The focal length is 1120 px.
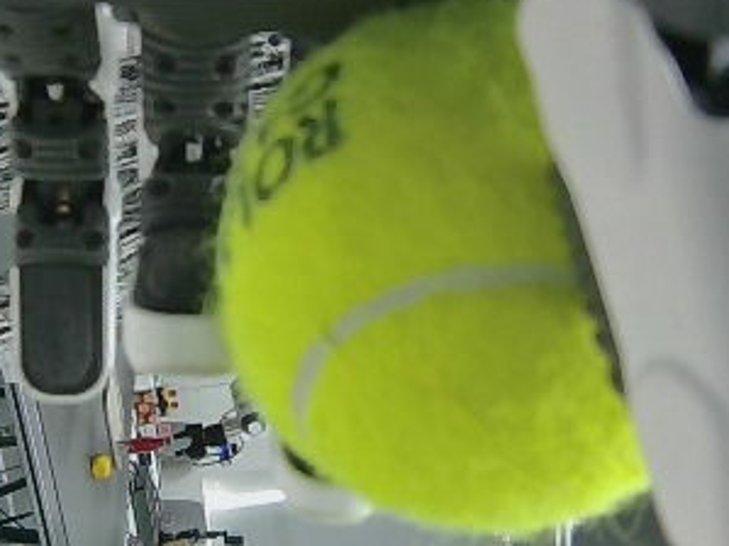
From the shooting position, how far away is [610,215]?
0.080 m

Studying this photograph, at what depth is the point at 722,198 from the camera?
7.5cm

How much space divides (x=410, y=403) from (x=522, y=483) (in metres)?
0.014

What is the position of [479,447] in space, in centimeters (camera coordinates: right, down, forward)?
(1.1, 1.6, 10.8)

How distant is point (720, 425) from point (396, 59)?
0.043 m

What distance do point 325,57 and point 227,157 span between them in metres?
0.077

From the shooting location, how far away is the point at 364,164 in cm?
10.0

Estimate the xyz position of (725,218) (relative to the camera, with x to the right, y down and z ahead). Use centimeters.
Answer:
(2.2, -0.3, 7.5)

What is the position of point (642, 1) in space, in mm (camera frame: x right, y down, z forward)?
(17, -17, 73)

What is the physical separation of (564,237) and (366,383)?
0.077 ft

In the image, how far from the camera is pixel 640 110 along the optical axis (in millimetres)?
75

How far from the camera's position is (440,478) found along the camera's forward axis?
0.111 m

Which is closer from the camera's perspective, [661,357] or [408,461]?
[661,357]

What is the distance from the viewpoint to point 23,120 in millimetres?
171

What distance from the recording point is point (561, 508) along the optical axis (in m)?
0.113

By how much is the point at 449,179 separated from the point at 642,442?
28mm

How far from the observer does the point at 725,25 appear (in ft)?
0.231

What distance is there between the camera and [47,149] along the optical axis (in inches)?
6.91

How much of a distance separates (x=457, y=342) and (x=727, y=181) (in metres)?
0.033
